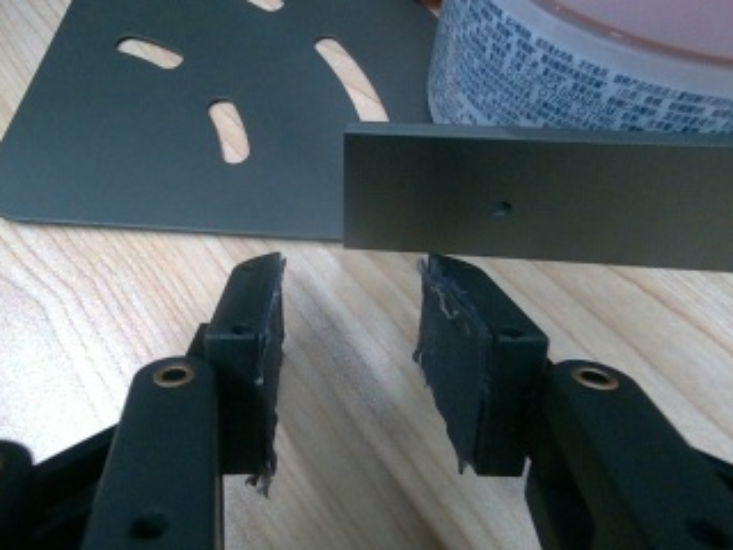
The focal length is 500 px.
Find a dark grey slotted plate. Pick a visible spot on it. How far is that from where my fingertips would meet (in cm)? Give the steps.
Where the fingertips would meet: pixel (343, 303), depth ≈ 11.2 cm
Dark grey slotted plate: pixel (106, 156), depth ≈ 14.1 cm
Forward = object depth − fingertip depth = 14.1 − 11.2 = 2.9 cm
Right of the fingertips ≈ -6.5 cm
Down from the fingertips ≈ -4.0 cm
Total distance = √(forward² + right² + down²) = √(2.9² + (-6.5)² + (-4.0)²) = 8.2 cm
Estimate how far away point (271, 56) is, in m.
0.156
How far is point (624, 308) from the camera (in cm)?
11.4
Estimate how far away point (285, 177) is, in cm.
13.4
